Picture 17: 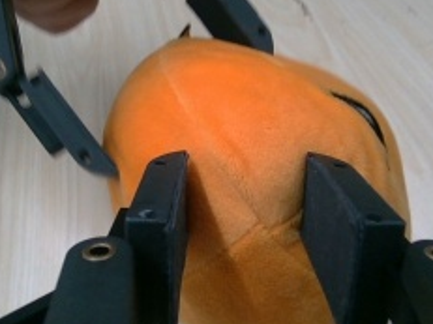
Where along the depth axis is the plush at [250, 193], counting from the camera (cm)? 9.4 cm
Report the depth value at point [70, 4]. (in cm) 16.8 cm
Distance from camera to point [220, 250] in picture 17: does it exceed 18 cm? No
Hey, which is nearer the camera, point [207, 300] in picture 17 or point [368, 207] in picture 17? Point [368, 207] in picture 17
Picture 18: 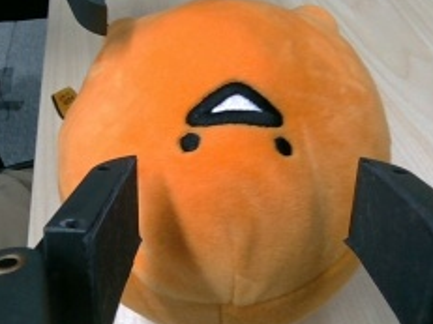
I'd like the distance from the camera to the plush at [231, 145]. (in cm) 11.2 cm
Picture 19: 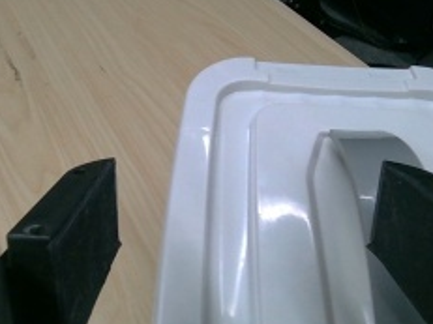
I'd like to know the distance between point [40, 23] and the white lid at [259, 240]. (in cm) 42.6 cm
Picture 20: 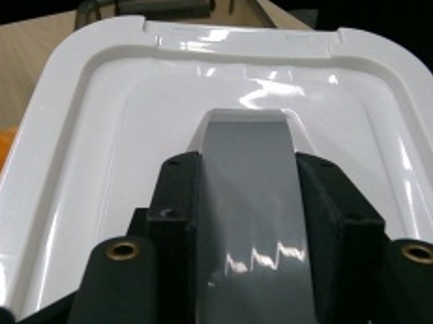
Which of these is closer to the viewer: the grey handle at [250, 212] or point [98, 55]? The grey handle at [250, 212]
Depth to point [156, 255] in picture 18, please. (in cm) 11.0 cm
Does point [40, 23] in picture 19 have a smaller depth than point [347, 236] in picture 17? No
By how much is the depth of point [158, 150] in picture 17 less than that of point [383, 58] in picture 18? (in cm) 15.7 cm
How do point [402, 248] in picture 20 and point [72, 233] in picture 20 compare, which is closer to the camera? Point [402, 248] in picture 20
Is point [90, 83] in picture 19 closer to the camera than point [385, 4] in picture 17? No
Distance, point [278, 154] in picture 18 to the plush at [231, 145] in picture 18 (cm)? 1.3 cm
